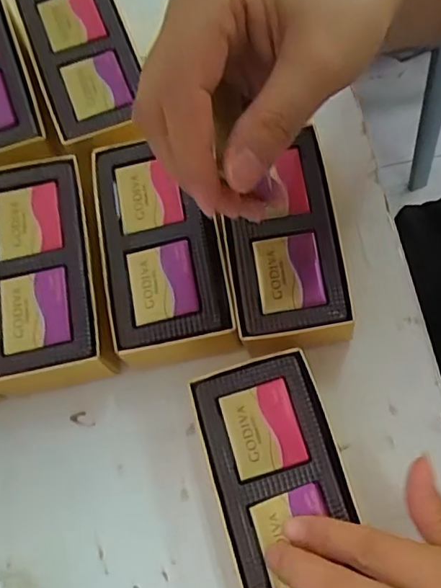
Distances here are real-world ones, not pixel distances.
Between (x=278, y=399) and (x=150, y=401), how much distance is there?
72mm

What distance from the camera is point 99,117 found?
32.2cm

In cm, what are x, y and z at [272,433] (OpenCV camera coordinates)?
(2.4, 6.3, 24.0)

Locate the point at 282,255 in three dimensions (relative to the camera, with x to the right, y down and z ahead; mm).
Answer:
(32, -18, 272)

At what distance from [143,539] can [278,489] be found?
2.91 inches

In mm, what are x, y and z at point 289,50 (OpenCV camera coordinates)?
(25, -80, 191)

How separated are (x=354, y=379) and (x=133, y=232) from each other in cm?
13.4

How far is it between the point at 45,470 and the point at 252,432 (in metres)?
0.108

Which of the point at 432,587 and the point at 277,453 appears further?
the point at 277,453

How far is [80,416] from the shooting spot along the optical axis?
0.946 feet

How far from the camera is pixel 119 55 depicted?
339mm

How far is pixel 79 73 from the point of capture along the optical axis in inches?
13.33

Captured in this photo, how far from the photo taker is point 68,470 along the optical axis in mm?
277

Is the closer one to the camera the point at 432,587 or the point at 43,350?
the point at 432,587

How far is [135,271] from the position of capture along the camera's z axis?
282 mm

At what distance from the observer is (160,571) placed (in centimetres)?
25.2

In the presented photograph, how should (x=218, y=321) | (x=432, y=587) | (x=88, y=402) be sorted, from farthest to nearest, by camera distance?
(x=88, y=402) > (x=218, y=321) > (x=432, y=587)

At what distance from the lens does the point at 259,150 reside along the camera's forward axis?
0.196 meters

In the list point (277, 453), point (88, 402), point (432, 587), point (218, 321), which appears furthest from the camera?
point (88, 402)

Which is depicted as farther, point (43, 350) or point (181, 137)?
point (43, 350)

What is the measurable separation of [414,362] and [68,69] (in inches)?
9.83

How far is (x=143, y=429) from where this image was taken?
0.280 m

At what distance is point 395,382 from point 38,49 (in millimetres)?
274
